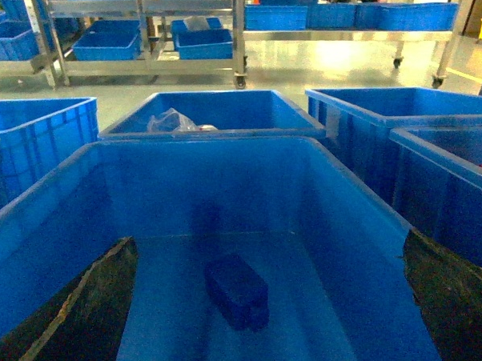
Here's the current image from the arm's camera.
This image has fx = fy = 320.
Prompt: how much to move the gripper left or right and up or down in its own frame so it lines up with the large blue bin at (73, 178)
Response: left: 0.200 m, down: 0.123 m

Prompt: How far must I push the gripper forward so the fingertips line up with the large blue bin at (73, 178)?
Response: 0.244 m

